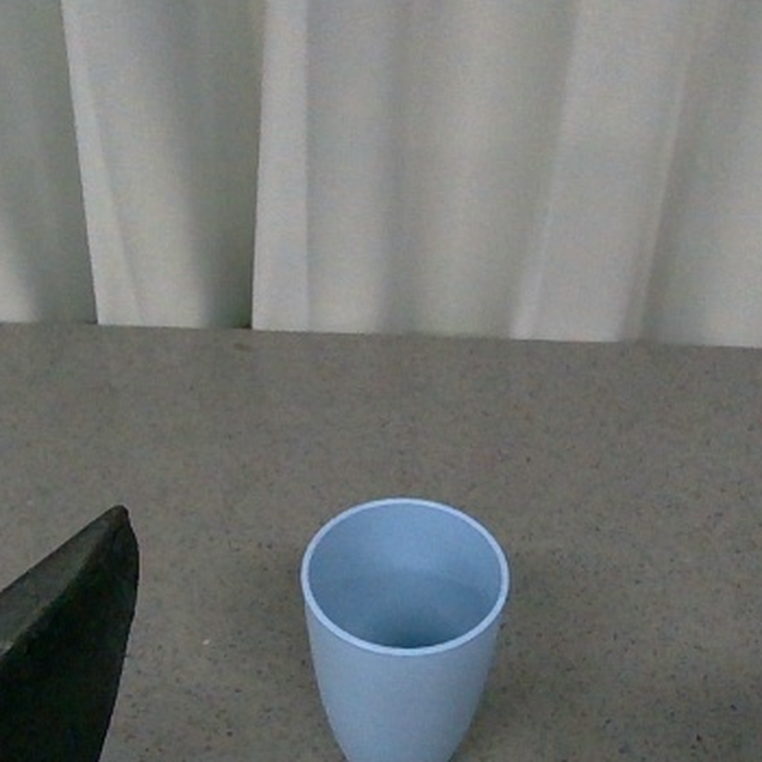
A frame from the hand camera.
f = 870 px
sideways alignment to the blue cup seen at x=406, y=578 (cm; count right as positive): -1.0
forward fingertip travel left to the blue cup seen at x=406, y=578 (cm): 19.9
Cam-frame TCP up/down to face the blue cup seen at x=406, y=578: down
